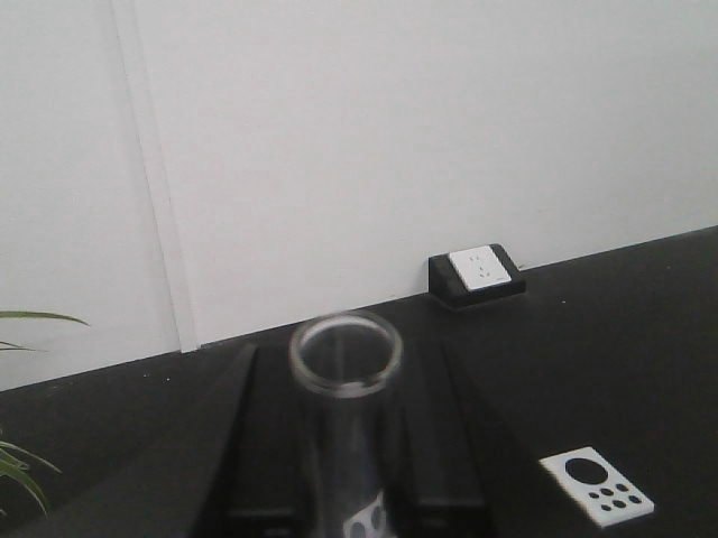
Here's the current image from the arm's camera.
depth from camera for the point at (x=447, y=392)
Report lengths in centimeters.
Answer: 9.9 cm
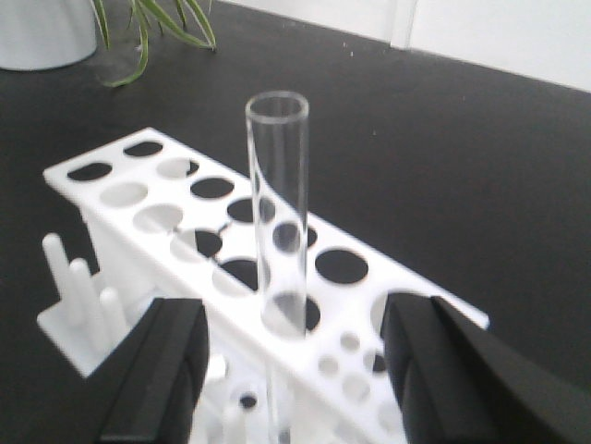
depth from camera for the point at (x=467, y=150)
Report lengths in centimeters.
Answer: 49.8 cm
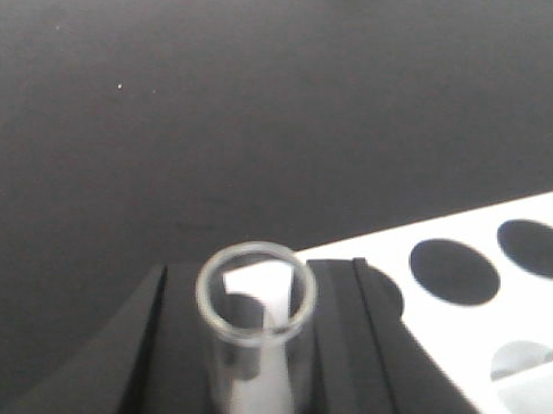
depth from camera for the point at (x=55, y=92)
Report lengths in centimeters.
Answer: 37.7 cm
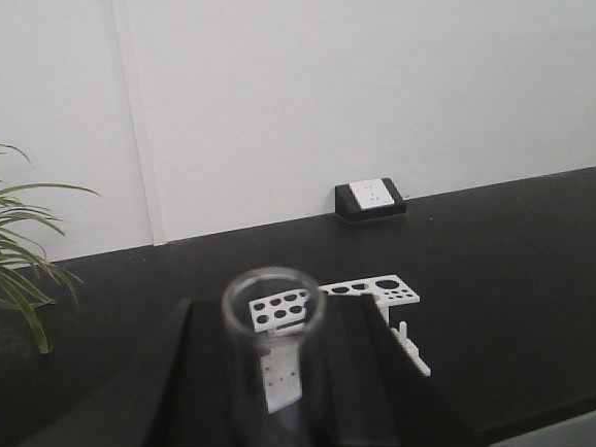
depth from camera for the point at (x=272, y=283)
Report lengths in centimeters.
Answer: 11.4 cm
